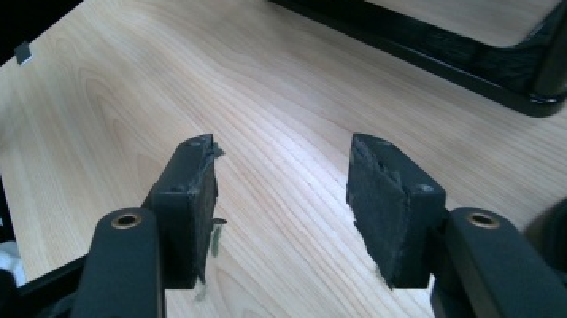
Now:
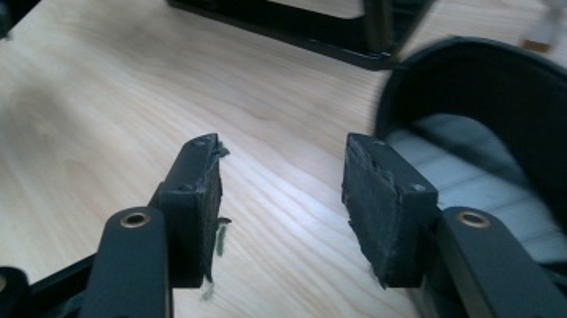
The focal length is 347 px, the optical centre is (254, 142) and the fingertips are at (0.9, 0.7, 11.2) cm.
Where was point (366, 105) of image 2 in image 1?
[517, 157]
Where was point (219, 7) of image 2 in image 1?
[328, 8]
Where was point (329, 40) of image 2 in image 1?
[475, 71]
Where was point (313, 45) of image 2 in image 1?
[452, 73]
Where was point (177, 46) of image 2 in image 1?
[272, 46]
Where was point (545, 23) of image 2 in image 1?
out of view
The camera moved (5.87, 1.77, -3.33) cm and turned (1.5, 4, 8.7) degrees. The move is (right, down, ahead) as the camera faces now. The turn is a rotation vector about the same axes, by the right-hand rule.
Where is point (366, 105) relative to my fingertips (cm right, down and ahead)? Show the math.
Match in image 1: (517, 157)
Lens distortion: small
Without the rotation = (517, 157) rotated by (-1.5, -4, -8.7) degrees = (481, 129)
Shift in x = 481 - 366 = 115 px
Pixels from centre = 481 - 254 = 227 px
Depth = (focal length * move right - pixels from centre * move ahead) / shift = (347 * 5.87 - 227 * (-3.33)) / 115 = (2036.89 - (-755.91)) / 115 = 2792.8 / 115 = 24.3 cm
Right of the camera = (x - centre x) * depth / focal length = (366 - 254) * 24.3 / 347 = 7.8 cm
Down from the camera = (y - centre y) * depth / focal length = (105 - 142) * 24.3 / 347 = -2.6 cm
From the fingertips = (right, down, depth) - fingertips = (7.8, -2.6, 24.3) - (0.9, 0.7, 11.2) = (6.9, -3.3, 13.1) cm
Would the fingertips close on that exact spot? no
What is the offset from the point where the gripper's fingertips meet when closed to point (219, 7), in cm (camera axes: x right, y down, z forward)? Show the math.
Match in image 1: (328, 8)
Lens distortion: small
Without the rotation = (328, 8) rotated by (-1.5, -4, -8.7) degrees = (283, 12)
Shift in x = 283 - 219 = 64 px
Pixels from centre = 283 - 254 = 29 px
Depth = (focal length * move right - pixels from centre * move ahead) / shift = (347 * 5.87 - 29 * (-3.33)) / 64 = (2036.89 - (-96.57)) / 64 = 2133.46 / 64 = 33.3 cm
Right of the camera = (x - centre x) * depth / focal length = (219 - 254) * 33.3 / 347 = -3.4 cm
Down from the camera = (y - centre y) * depth / focal length = (7 - 142) * 33.3 / 347 = -13.0 cm
From the fingertips = (right, down, depth) - fingertips = (-3.4, -13.0, 33.3) - (0.9, 0.7, 11.2) = (-4.3, -13.7, 22.1) cm
Would the fingertips close on that exact spot? no
